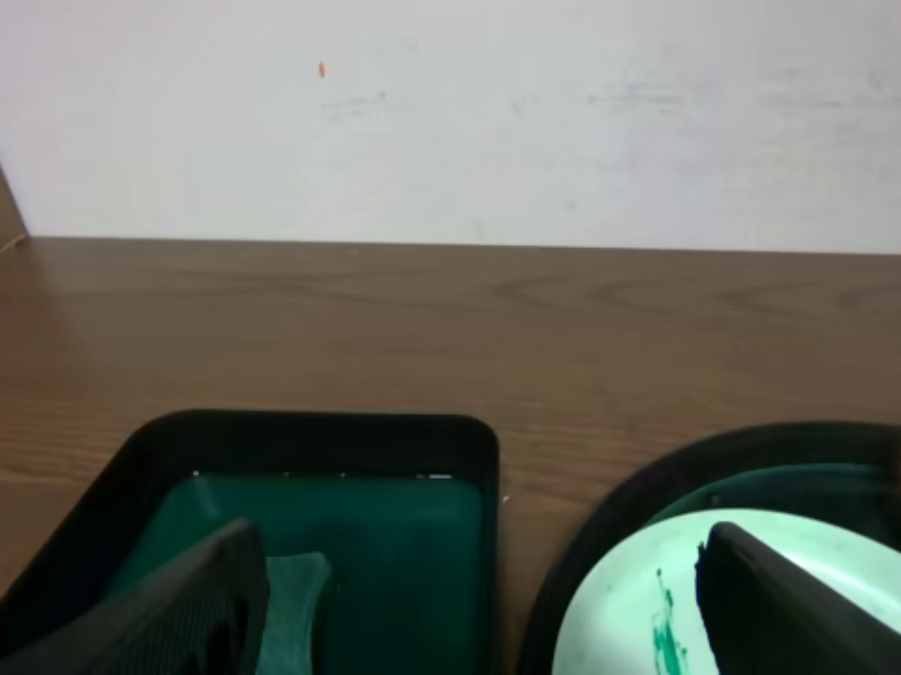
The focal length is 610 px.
| the plate at pixel (618,619) alignment move from the gripper axis | 6 cm right, then 15 cm down |
| axial distance tip to the plate at pixel (618,619) | 11 cm |
